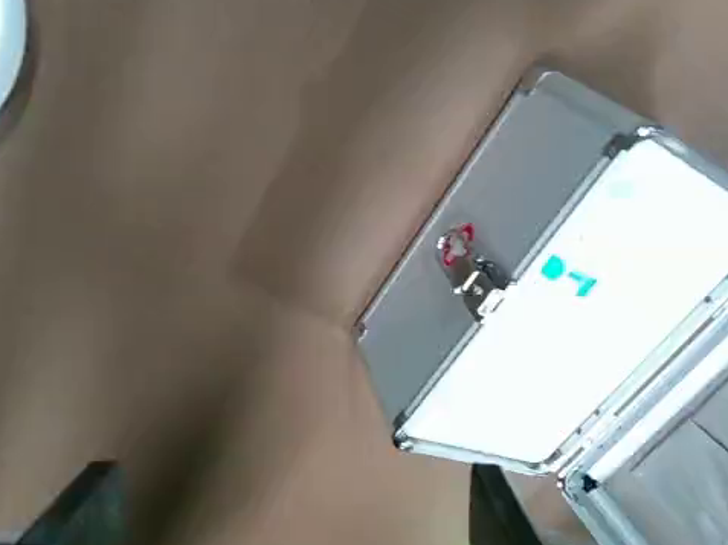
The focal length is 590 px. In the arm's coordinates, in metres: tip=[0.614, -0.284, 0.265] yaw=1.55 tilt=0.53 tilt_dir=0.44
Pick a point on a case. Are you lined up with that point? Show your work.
Case: at (594, 318)
Spot straight below the gripper: (215, 129)
Gap right in the image ≈ 0.221 m
Gap up in the image ≈ -0.107 m
Image right, in the arm's axes = (cos(yaw), sin(yaw)) = (cos(1.55), sin(1.55)) = (0.021, 1.000)
Image up, in the arm's axes = (-sin(yaw), cos(yaw)) = (-1.000, 0.021)
Move = gap right * image right + gap up * image up = 0.221 * (0.021, 1.000) + (-0.107) * (-1.000, 0.021) = (0.112, 0.219) m
Goal = tip + move = (0.614, -0.284) + (0.112, 0.219) = (0.726, -0.065) m
Distance to move = sqrt(0.112^2 + 0.219^2) = 0.246 m
Lined up (within 0.02 m)? 0.246 >= 0.02, so no
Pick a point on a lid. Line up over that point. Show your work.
Lid: at (666, 234)
Spot straight below the gripper: (215, 129)
Gap right in the image ≈ 0.254 m
Gap up in the image ≈ -0.049 m
Image right, in the arm's axes = (cos(yaw), sin(yaw)) = (cos(1.55), sin(1.55)) = (0.021, 1.000)
Image up, in the arm's axes = (-sin(yaw), cos(yaw)) = (-1.000, 0.021)
Move = gap right * image right + gap up * image up = 0.254 * (0.021, 1.000) + (-0.049) * (-1.000, 0.021) = (0.054, 0.253) m
Goal = tip + move = (0.614, -0.284) + (0.054, 0.253) = (0.668, -0.031) m
Distance to move = sqrt(0.054^2 + 0.253^2) = 0.259 m
Lined up already (within 0.02 m)? 0.259 >= 0.02, so no
